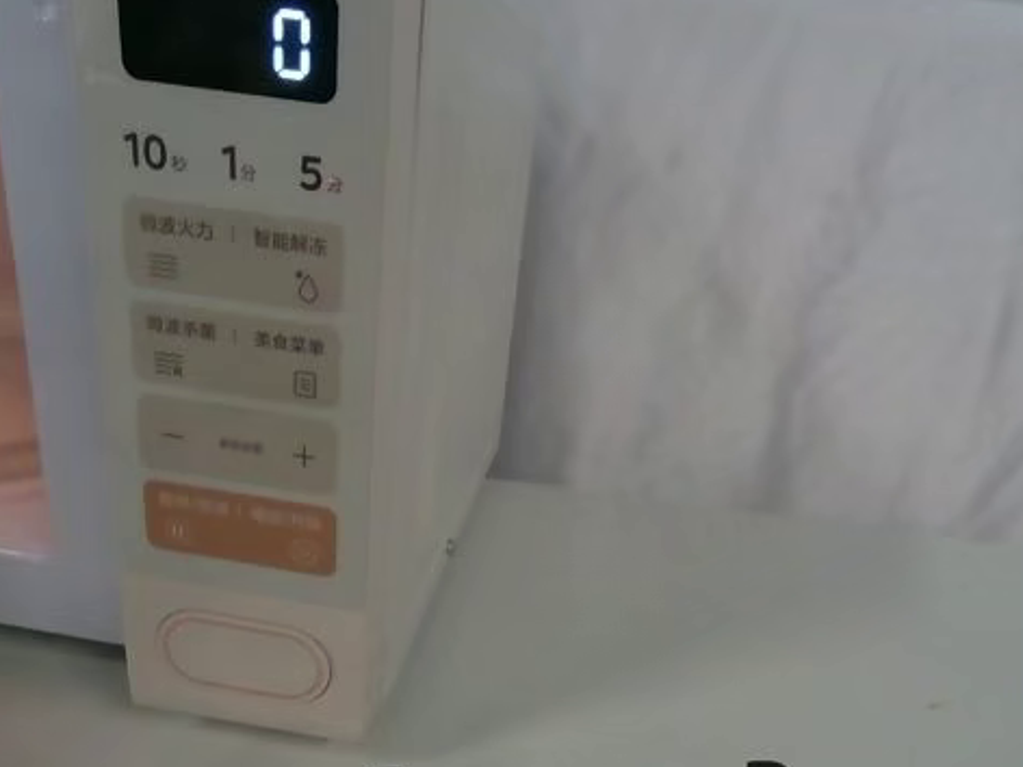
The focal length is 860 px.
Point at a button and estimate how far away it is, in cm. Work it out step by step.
Position in the image: (248, 657)
Edges: (159, 639), (329, 673)
Span in the image = √((329 - 159)² + (673 - 639)²) = 173 px
Real span ≈ 5.6 cm
Distance = focal length · real span / span in the image = 860 · 5.6 / 173 = 27.8 cm
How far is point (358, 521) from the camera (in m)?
0.247
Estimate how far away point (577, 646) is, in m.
0.373
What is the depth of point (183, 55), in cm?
20.0
